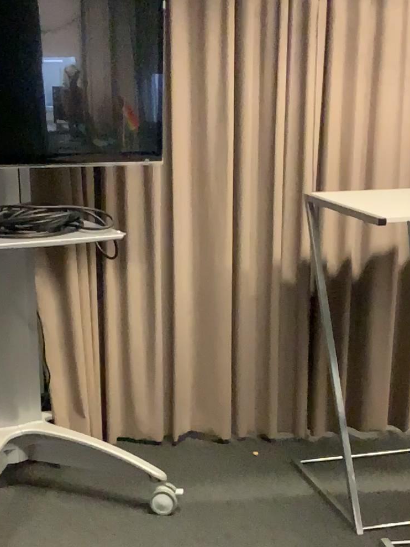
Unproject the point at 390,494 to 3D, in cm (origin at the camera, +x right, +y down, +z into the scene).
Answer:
(69, 82, 326)

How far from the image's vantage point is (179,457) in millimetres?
3592

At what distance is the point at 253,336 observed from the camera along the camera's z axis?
147 inches

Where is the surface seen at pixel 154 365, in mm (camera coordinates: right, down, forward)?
(-211, 384, 3666)

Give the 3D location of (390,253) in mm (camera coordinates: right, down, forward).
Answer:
(764, -80, 3665)

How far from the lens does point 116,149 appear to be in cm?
310

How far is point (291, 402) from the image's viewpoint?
150 inches

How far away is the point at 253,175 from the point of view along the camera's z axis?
3575 millimetres

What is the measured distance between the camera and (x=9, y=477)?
3.35 meters

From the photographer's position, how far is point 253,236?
3632 millimetres

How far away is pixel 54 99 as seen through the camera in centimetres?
296

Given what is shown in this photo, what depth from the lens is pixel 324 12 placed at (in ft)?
11.2

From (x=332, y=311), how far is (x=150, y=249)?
0.80 metres
